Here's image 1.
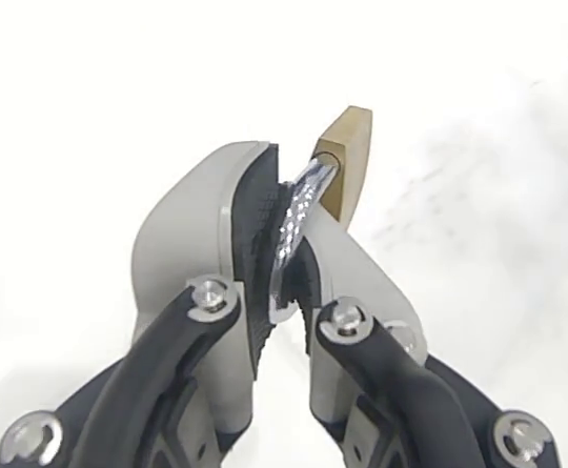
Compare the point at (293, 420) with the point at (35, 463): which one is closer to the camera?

point at (35, 463)

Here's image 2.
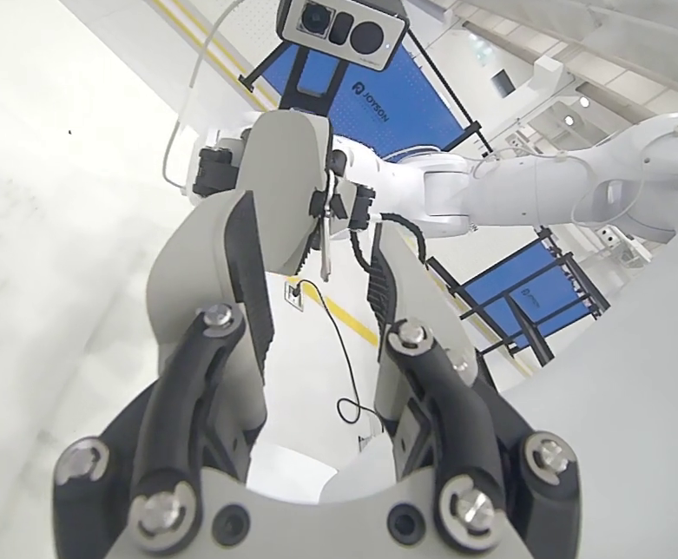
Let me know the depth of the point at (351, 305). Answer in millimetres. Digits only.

2542

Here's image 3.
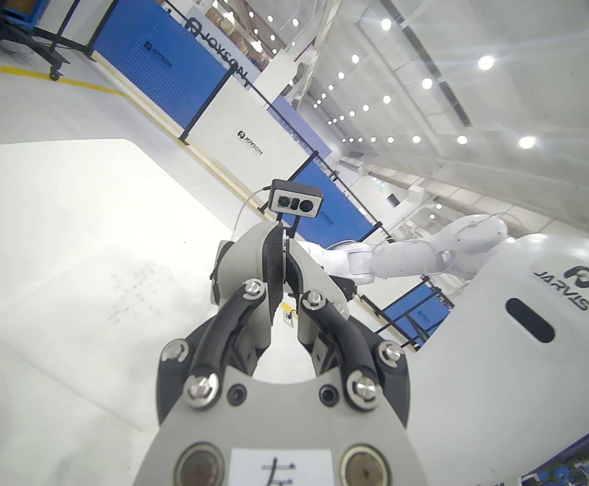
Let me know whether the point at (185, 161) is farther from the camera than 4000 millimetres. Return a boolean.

false

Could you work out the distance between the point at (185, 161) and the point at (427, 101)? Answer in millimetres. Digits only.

5224

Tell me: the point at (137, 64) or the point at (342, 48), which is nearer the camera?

point at (137, 64)

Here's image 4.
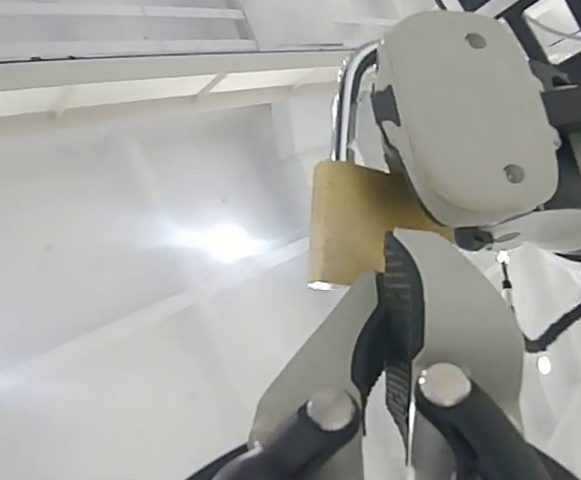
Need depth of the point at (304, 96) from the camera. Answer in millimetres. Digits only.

3830

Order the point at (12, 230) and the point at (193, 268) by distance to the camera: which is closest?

point at (12, 230)

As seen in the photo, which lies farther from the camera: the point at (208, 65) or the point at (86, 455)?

point at (208, 65)

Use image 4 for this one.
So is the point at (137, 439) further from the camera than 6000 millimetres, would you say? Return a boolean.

false

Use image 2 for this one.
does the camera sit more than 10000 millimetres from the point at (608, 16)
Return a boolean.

false

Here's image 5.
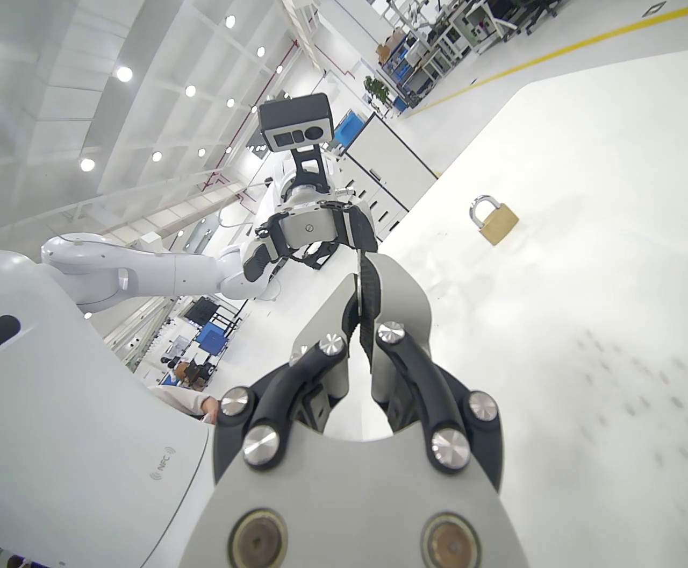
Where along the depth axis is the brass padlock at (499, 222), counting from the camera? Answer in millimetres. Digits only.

326

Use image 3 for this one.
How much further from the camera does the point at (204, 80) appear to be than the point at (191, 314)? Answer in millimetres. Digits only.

2243

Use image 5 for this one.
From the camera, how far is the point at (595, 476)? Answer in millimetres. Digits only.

135

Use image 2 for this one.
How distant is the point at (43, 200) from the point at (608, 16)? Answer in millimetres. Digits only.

7580

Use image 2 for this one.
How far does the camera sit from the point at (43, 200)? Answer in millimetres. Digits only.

344

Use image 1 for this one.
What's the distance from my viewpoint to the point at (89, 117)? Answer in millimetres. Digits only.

280

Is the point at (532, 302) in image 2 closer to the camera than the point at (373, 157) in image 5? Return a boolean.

false

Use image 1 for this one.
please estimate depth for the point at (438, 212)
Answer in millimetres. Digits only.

353

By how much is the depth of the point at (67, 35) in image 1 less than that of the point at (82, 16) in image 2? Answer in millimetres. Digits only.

1485

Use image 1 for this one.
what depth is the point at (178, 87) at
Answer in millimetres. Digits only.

307

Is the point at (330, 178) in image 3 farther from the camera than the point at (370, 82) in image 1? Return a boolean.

true

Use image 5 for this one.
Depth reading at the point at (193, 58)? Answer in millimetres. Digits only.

3660

